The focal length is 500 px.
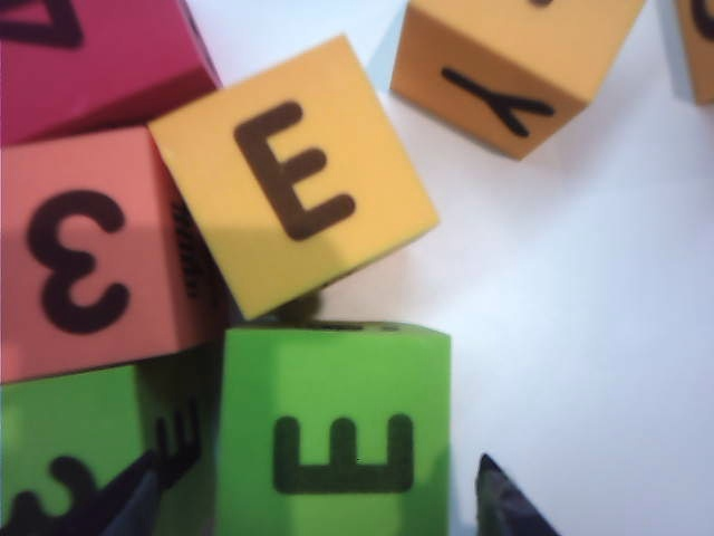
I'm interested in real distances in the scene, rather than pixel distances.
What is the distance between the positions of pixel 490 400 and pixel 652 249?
73mm

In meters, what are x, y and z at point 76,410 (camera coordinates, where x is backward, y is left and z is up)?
(-0.108, 0.061, -0.030)

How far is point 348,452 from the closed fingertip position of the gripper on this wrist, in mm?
18

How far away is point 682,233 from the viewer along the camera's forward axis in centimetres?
16.9

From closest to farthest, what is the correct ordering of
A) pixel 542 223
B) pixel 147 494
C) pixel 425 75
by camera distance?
pixel 147 494 → pixel 425 75 → pixel 542 223

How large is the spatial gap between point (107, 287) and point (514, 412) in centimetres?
12.3

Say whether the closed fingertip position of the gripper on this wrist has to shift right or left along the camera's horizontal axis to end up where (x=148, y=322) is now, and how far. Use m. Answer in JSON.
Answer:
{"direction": "left", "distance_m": 0.038}

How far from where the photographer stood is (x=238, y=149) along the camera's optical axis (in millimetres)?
115

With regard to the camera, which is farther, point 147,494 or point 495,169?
point 495,169

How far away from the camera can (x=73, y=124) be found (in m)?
0.115

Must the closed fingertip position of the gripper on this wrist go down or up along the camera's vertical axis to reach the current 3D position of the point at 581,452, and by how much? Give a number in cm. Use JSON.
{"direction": "down", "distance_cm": 2.1}

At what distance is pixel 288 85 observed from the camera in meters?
0.116

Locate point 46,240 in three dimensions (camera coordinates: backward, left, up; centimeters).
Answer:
(-11.0, 6.9, 0.6)

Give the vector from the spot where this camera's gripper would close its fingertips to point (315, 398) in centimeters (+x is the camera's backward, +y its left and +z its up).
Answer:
(-1.7, 0.2, 0.9)

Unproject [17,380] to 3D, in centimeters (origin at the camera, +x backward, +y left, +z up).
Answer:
(-10.8, 7.4, -2.4)

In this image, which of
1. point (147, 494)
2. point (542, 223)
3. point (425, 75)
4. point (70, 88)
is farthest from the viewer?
point (542, 223)

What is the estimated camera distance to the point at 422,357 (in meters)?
0.114

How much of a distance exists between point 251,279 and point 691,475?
0.154m

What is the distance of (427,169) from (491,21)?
54mm

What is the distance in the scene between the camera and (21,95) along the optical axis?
0.371 ft

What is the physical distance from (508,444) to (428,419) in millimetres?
62

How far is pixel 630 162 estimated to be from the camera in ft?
0.558

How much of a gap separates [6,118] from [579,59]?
13.1 centimetres

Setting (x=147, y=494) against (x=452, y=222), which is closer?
(x=147, y=494)

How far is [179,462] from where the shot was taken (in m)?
0.127

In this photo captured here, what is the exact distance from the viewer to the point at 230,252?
11.3 centimetres

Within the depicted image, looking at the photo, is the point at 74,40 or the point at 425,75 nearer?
the point at 74,40
